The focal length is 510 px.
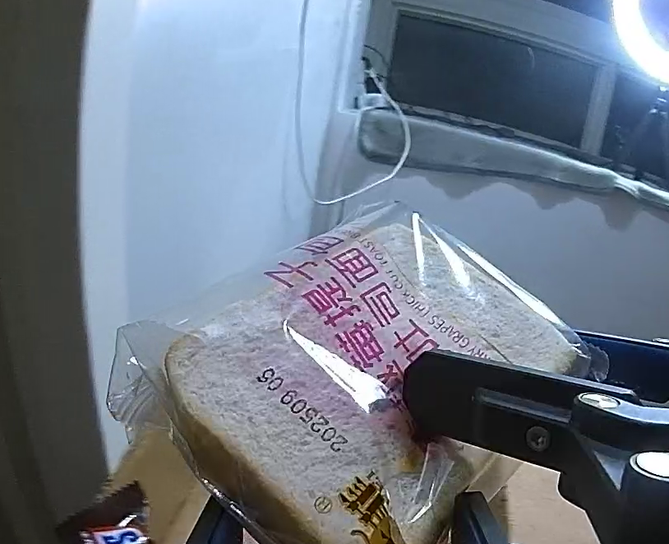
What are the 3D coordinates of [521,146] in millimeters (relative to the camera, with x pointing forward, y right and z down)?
(753, 291, -208)

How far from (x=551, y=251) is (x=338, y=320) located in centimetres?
76.2

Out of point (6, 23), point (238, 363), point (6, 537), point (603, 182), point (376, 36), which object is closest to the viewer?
point (238, 363)

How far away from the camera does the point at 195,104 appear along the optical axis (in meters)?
0.251

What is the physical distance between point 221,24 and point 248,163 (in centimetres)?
13.7

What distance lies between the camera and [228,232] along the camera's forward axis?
1.205 ft

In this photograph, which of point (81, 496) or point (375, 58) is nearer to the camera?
point (81, 496)

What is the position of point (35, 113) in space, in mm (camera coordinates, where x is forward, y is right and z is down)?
(138, -95, -56)

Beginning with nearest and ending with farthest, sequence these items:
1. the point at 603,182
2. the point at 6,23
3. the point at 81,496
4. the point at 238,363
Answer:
1. the point at 238,363
2. the point at 6,23
3. the point at 81,496
4. the point at 603,182

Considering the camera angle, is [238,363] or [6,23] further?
[6,23]

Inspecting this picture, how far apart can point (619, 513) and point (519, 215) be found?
78.3cm

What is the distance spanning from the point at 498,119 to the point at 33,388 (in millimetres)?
1533

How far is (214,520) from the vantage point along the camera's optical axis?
0.304ft

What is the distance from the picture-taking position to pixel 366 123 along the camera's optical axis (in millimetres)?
761

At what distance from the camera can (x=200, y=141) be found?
27.1 cm

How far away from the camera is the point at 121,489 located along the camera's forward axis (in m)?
0.175

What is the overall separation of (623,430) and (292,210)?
548mm

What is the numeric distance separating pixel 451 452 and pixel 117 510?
0.137 metres

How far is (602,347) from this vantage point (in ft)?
0.489

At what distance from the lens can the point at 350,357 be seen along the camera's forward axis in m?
0.115

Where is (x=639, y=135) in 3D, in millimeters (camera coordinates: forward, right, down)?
(782, 545, -276)

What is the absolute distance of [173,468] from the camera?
0.243m

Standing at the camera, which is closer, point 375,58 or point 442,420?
point 442,420
